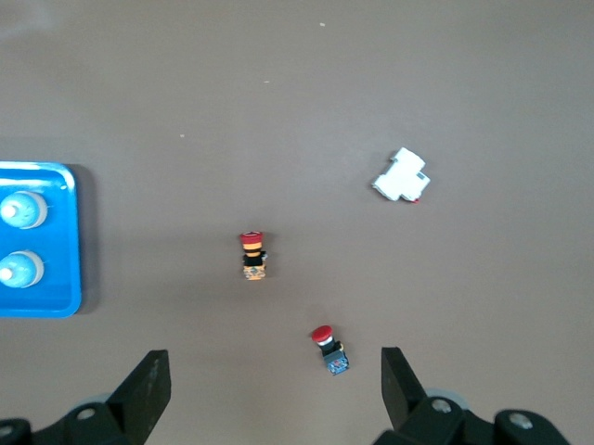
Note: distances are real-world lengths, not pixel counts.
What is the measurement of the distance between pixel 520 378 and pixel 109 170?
808 millimetres

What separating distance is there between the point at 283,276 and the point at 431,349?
0.292 meters

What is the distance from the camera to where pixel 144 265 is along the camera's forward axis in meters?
0.628

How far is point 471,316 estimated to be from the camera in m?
0.623

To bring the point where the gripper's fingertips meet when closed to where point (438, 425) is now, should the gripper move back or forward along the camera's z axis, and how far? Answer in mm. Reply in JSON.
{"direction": "back", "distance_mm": 68}

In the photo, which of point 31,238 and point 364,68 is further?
point 31,238

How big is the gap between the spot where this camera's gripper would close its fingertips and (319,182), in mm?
462

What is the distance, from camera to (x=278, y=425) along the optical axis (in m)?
0.655

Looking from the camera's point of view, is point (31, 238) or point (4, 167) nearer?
point (4, 167)

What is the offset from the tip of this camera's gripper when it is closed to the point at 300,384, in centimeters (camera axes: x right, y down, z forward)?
(1.3, 23.0, 48.1)

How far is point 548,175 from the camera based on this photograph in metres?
0.593

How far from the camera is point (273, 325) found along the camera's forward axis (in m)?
0.634

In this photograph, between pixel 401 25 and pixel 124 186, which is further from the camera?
pixel 124 186

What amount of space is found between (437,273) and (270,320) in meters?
0.301

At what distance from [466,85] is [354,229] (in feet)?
0.976

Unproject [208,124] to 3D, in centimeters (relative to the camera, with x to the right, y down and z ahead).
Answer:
(-15.2, -16.6, 59.8)

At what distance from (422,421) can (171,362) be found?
2.100 feet

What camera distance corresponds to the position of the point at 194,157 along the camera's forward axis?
0.605 meters

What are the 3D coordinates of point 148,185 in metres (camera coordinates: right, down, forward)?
(-0.258, -0.065, 0.612)

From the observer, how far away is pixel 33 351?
65.1 cm

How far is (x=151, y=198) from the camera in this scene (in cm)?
61.4

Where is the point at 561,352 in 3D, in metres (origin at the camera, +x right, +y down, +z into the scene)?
(0.460, 0.227, 0.625)

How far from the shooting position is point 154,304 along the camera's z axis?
2.083ft

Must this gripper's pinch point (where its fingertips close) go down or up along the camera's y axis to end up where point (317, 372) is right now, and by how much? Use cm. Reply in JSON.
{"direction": "down", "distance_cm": 20.6}

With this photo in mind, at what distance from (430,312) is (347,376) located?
186 millimetres
